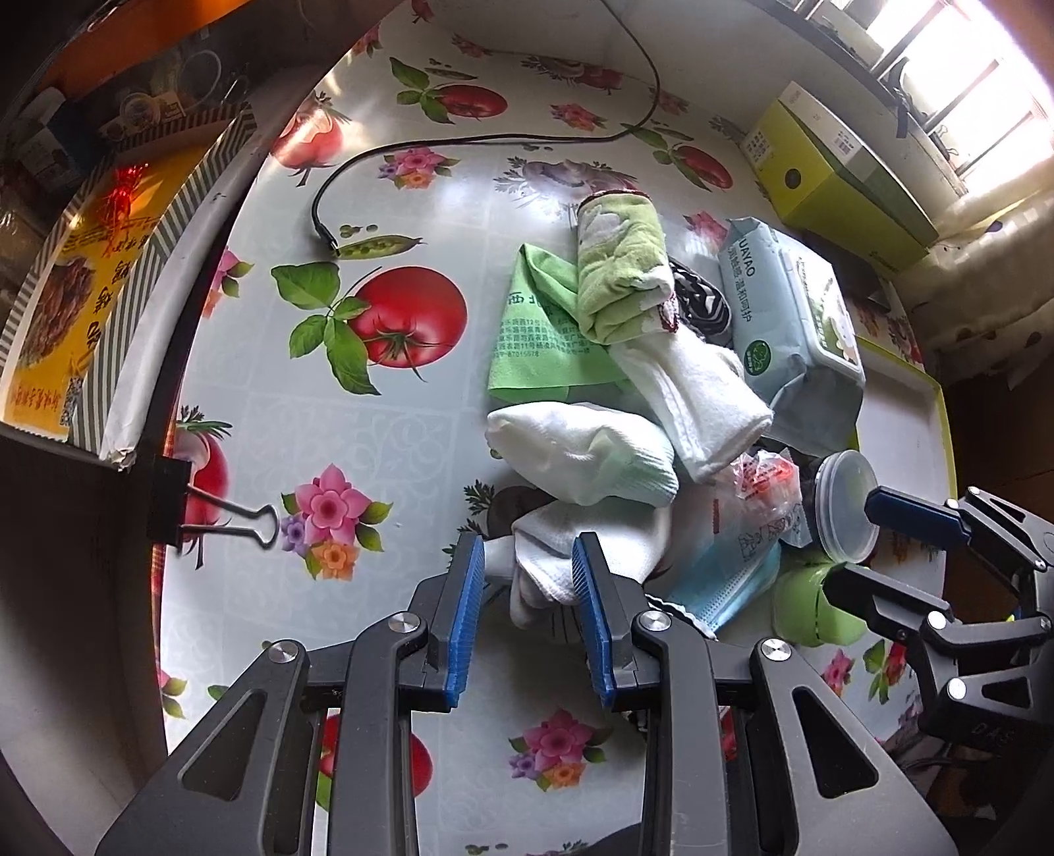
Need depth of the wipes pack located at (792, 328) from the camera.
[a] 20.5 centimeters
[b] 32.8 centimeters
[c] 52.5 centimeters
[a] 20.5 centimeters
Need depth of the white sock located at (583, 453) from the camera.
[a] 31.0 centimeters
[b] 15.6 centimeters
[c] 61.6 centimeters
[b] 15.6 centimeters
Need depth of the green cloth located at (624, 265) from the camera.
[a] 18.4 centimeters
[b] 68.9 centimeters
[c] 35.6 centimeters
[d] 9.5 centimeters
[a] 18.4 centimeters
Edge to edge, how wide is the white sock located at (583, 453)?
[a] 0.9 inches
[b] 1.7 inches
[b] 1.7 inches
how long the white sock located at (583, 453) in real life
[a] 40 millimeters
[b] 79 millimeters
[b] 79 millimeters
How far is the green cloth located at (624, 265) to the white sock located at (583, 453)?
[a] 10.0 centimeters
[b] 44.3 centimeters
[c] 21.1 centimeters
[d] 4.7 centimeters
[a] 10.0 centimeters
